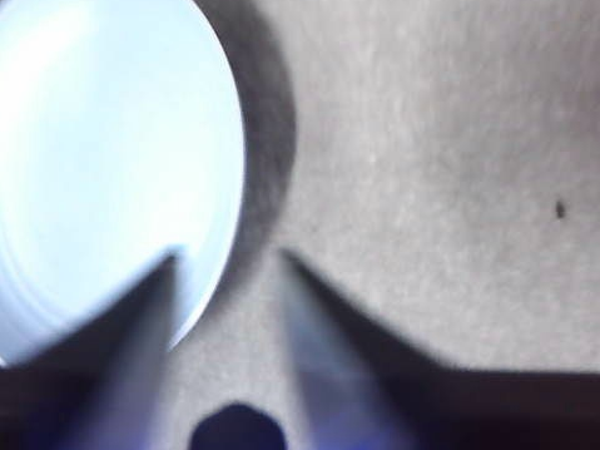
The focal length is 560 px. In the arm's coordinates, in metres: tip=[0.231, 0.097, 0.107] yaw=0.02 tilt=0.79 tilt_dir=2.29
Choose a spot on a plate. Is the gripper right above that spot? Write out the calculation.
Plate: pixel (89, 161)
Where the gripper would land: (377, 280)
Offset right in the image ~ -0.143 m
Offset up in the image ~ 0.054 m
Image right, in the arm's axes = (cos(yaw), sin(yaw)) = (cos(0.02), sin(0.02)) = (1.000, 0.020)
Image up, in the arm's axes = (-sin(yaw), cos(yaw)) = (-0.020, 1.000)
Move = offset right * image right + offset up * image up = -0.143 * (1.000, 0.020) + 0.054 * (-0.020, 1.000) = (-0.144, 0.051) m
New position = tip + move = (0.231, 0.097) + (-0.144, 0.051) = (0.087, 0.148) m
Length of the move = sqrt((-0.144)**2 + 0.051**2) = 0.153 m
Lined up (within 0.02 m)? 0.153 >= 0.02, so no
